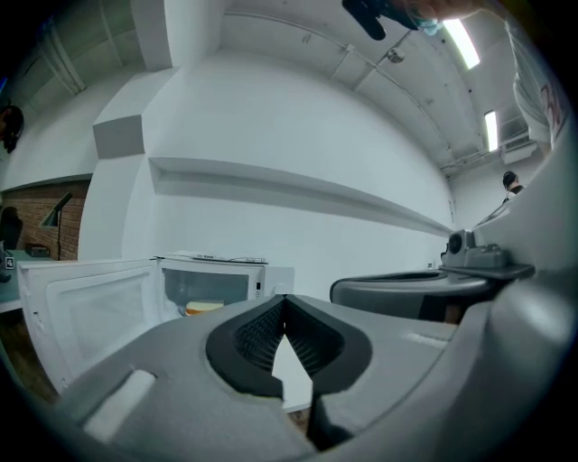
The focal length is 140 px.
Query: What distance separates the microwave @ x=225, y=284 from the camera?
Result: 60.7 cm
Query: Please compare pixel x=375, y=186 and pixel x=185, y=263 and say which is nearer to the camera.
Result: pixel x=185, y=263
Query: Of pixel x=374, y=136 and pixel x=276, y=138, is the latter farther from the camera?
Result: no
Query: Depth to pixel x=196, y=128, please.
Result: 57.4 cm
Query: Give me the depth of pixel x=179, y=205.
Result: 65.4 cm
